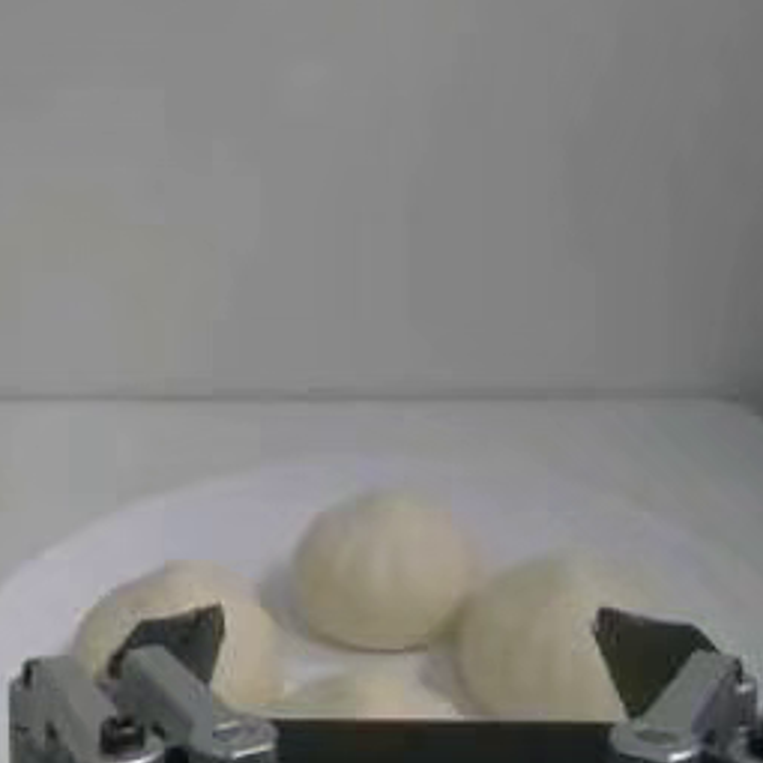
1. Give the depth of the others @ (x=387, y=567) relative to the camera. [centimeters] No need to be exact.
Looks like 37 cm.
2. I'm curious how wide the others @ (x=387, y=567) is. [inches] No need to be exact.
About 3 in, judging by the image.
